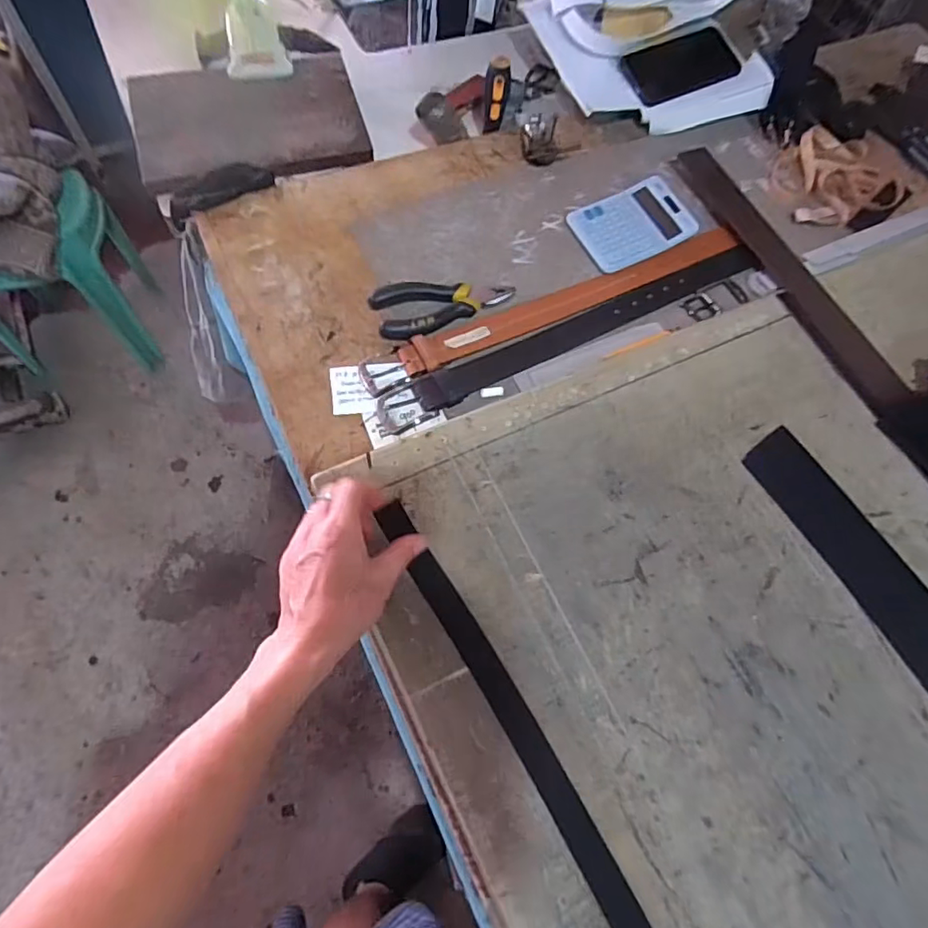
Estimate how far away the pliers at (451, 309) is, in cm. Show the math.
Edge pixels: (379, 327), (515, 290)
Physical span across the view: about 15.3 cm
Apparent span = sqrt((515 - 379)^2 + (327 - 290)^2) = 141 px
Focal length: about 550 px
Distance = focal length * physical span / apparent span = 550 * 15.3 / 141 = 59.7 cm
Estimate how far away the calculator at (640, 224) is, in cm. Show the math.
Edge pixels: (582, 247), (683, 203)
Physical span across the view: about 13.4 cm
Apparent span = sqrt((683 - 582)^2 + (247 - 203)^2) = 110 px
Distance = focal length * physical span / apparent span = 550 * 13.4 / 110 = 67.0 cm
